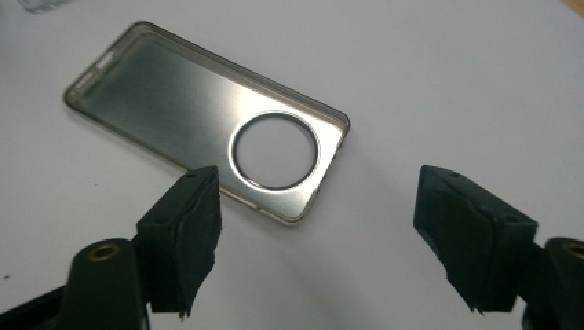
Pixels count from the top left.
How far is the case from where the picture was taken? 0.196 meters
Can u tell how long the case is 0.172 meters
